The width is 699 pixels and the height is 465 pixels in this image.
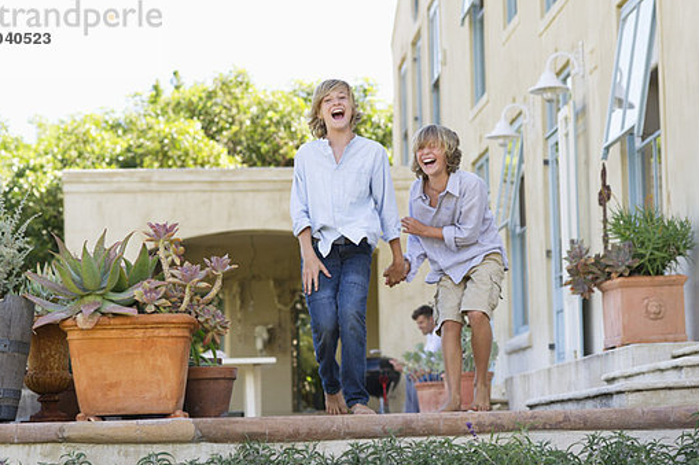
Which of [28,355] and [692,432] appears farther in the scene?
[28,355]

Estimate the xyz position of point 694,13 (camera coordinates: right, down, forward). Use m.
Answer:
(2.17, -1.39, 7.85)

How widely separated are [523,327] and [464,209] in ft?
24.5

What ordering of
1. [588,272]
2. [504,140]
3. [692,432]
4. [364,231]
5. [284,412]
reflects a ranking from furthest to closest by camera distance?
[284,412]
[504,140]
[588,272]
[364,231]
[692,432]

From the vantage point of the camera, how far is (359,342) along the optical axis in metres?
5.67

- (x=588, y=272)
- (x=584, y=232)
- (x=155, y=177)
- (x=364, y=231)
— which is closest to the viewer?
(x=364, y=231)

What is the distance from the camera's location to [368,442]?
15.7 ft

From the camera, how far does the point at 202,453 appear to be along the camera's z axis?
4809mm

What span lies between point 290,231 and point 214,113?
58.2ft

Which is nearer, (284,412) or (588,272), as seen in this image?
(588,272)

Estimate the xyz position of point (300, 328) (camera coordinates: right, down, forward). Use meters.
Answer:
(-0.84, 1.63, 21.19)

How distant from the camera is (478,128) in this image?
15.3 meters

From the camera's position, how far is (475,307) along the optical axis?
6.06 meters

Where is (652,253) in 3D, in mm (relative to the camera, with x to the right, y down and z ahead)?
(1852, 126, 7588)

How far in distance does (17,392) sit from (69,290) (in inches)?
22.5

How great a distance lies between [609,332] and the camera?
7.99m

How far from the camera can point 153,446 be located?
15.9 feet

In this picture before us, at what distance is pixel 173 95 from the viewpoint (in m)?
33.9

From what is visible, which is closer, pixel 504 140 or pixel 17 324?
pixel 17 324

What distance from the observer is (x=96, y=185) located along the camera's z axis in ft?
52.2

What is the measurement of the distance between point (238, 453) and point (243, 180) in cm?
1156

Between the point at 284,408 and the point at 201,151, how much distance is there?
11228mm

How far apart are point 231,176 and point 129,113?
58.4ft
